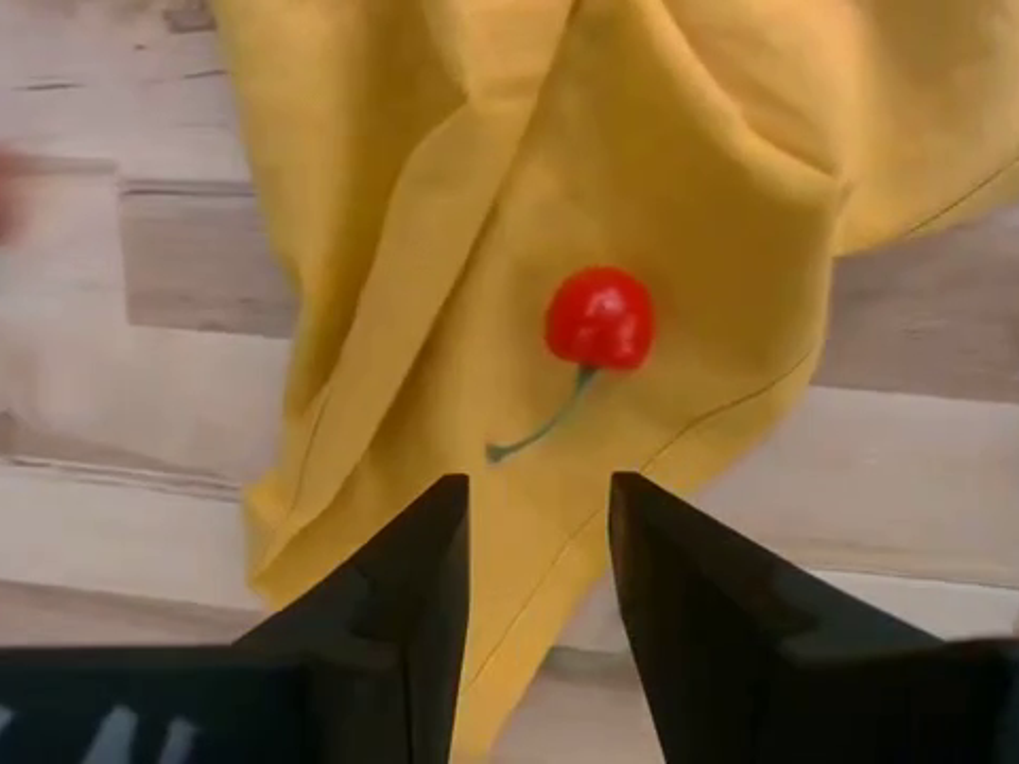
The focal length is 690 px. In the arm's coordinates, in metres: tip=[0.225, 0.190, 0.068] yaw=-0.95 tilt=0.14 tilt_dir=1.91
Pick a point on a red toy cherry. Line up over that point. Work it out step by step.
Red toy cherry: at (599, 319)
Going straight down, the gripper lands at: (561, 376)
Error right in the picture ≈ 0.009 m
Error up in the picture ≈ 0.016 m
Picture right, in the arm's axes = (cos(yaw), sin(yaw)) = (cos(-0.95), sin(-0.95)) = (0.582, -0.813)
Picture up, in the arm's axes = (-sin(yaw), cos(yaw)) = (0.813, 0.582)
Move = error right * picture right + error up * picture up = 0.009 * (0.582, -0.813) + 0.016 * (0.813, 0.582) = (0.018, 0.002) m
Goal = tip + move = (0.225, 0.190) + (0.018, 0.002) = (0.243, 0.192) m
Length of the move = sqrt(0.018^2 + 0.002^2) = 0.018 m
Already lined up (within 0.02 m)? 0.018 < 0.02, so yes
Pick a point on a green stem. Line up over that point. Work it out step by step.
Green stem: at (499, 453)
Going straight down, the gripper lands at: (561, 376)
Error right in the picture ≈ -0.014 m
Error up in the picture ≈ -0.018 m
Picture right, in the arm's axes = (cos(yaw), sin(yaw)) = (cos(-0.95), sin(-0.95)) = (0.582, -0.813)
Picture up, in the arm's axes = (-sin(yaw), cos(yaw)) = (0.813, 0.582)
Move = error right * picture right + error up * picture up = -0.014 * (0.582, -0.813) + (-0.018) * (0.813, 0.582) = (-0.023, 0.001) m
Goal = tip + move = (0.225, 0.190) + (-0.023, 0.001) = (0.202, 0.191) m
Length of the move = sqrt((-0.023)^2 + 0.001^2) = 0.023 m
Already lined up (within 0.02 m)? 0.023 >= 0.02, so no
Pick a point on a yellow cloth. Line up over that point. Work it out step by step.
Yellow cloth: at (504, 141)
Going straight down, the gripper lands at: (561, 376)
Error right in the picture ≈ -0.013 m
Error up in the picture ≈ 0.055 m
Picture right, in the arm's axes = (cos(yaw), sin(yaw)) = (cos(-0.95), sin(-0.95)) = (0.582, -0.813)
Picture up, in the arm's axes = (-sin(yaw), cos(yaw)) = (0.813, 0.582)
Move = error right * picture right + error up * picture up = -0.013 * (0.582, -0.813) + 0.055 * (0.813, 0.582) = (0.037, 0.043) m
Goal = tip + move = (0.225, 0.190) + (0.037, 0.043) = (0.262, 0.233) m
Length of the move = sqrt(0.037^2 + 0.043^2) = 0.057 m
Already lined up (within 0.02 m)? 0.057 >= 0.02, so no
